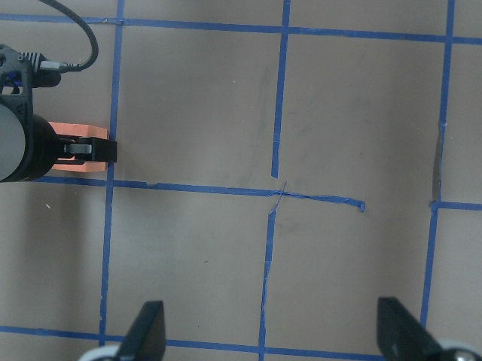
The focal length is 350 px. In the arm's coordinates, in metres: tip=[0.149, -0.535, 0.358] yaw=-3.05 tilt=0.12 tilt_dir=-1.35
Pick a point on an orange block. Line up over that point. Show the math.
Orange block: at (62, 128)
Spot straight below the gripper: (257, 224)
Error right in the picture ≈ -0.251 m
Error up in the picture ≈ 0.140 m
Picture right, in the arm's axes = (cos(yaw), sin(yaw)) = (cos(-3.05), sin(-3.05)) = (-0.996, -0.091)
Picture up, in the arm's axes = (-sin(yaw), cos(yaw)) = (0.091, -0.996)
Move = error right * picture right + error up * picture up = -0.251 * (-0.996, -0.091) + 0.140 * (0.091, -0.996) = (0.263, -0.117) m
Goal = tip + move = (0.149, -0.535) + (0.263, -0.117) = (0.412, -0.652) m
Length of the move = sqrt(0.263^2 + (-0.117)^2) = 0.288 m
Lined up before moving (within 0.02 m)? 0.288 >= 0.02, so no
